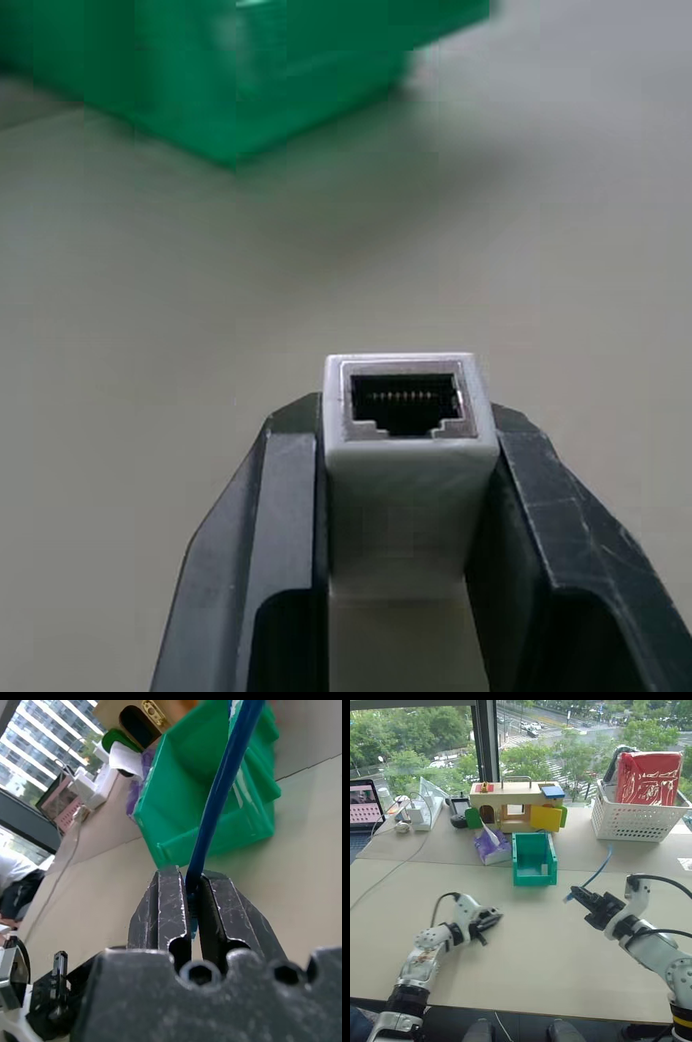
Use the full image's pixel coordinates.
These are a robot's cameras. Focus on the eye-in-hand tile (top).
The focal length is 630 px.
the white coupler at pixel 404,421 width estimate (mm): 19
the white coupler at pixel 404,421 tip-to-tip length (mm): 35
